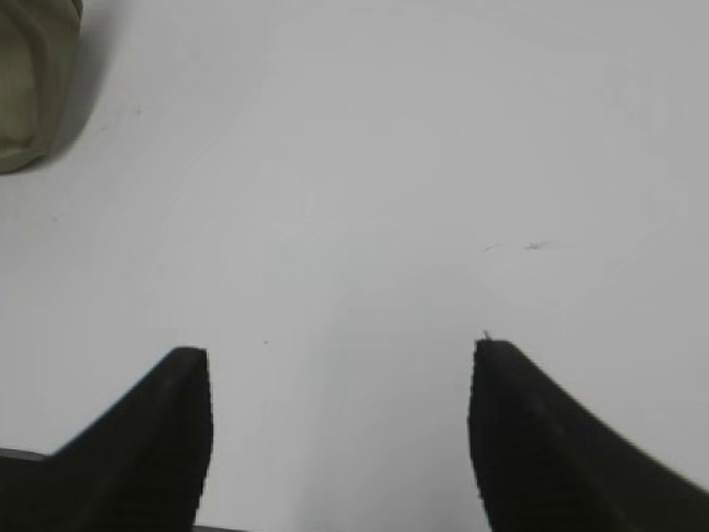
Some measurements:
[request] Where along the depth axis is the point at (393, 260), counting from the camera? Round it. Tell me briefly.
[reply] Looks like 36cm.
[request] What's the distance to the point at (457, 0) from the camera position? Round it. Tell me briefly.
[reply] Close to 49cm.
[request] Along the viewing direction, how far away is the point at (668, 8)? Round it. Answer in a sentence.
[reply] I'd say 48cm.
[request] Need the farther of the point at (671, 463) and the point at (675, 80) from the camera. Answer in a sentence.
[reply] The point at (675, 80), it's more distant.
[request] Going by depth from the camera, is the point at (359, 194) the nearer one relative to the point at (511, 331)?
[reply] Nope.
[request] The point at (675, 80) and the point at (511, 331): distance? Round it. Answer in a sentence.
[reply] It's about 23cm.
